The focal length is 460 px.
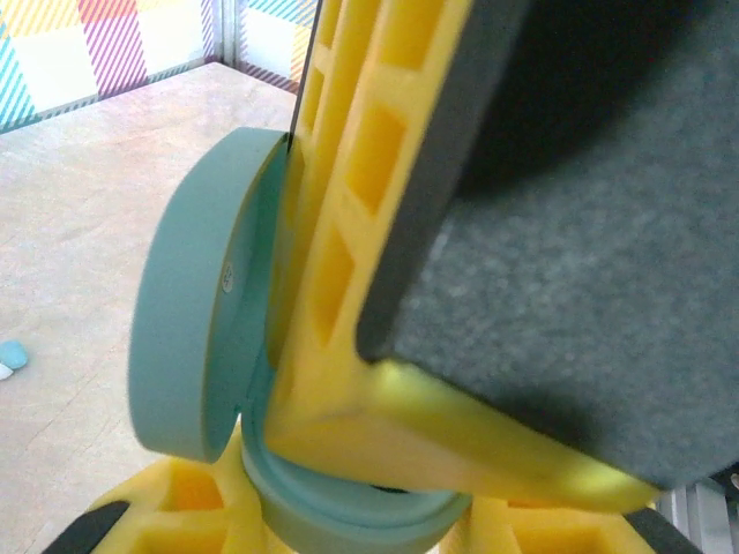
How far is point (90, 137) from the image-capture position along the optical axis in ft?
1.695

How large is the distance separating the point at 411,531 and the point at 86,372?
0.328 metres

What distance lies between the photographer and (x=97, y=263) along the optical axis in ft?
1.266

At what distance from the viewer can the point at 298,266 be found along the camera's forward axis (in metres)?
0.058

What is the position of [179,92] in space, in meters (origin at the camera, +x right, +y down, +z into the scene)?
(-0.259, -0.262, 0.634)

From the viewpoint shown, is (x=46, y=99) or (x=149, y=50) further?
(x=149, y=50)

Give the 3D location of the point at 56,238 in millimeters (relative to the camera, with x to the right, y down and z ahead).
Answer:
(-272, -36, 398)

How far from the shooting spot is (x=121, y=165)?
19.30 inches

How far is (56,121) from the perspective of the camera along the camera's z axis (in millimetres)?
527

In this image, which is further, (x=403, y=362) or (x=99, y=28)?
(x=99, y=28)

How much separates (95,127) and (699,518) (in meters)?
0.697

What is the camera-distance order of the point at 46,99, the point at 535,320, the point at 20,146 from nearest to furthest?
the point at 535,320 < the point at 20,146 < the point at 46,99

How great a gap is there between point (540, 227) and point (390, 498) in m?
0.046

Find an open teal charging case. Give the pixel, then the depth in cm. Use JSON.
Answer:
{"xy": [186, 324], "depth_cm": 4.8}

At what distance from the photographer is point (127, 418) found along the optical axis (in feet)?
0.976

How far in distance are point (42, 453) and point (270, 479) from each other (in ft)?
0.955

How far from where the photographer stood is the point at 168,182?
0.484 metres

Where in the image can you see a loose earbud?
(10, 356)

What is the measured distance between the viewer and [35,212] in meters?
0.415
